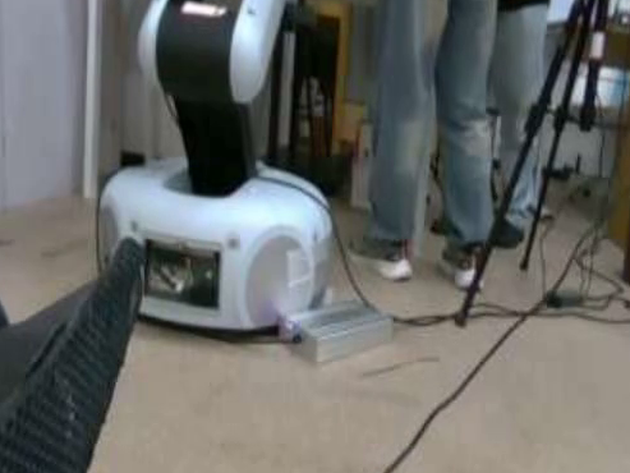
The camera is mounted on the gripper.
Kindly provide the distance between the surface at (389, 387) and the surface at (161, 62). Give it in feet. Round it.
2 feet

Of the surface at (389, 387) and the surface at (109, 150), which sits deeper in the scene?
The surface at (109, 150)

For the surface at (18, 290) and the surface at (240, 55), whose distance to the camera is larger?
The surface at (18, 290)

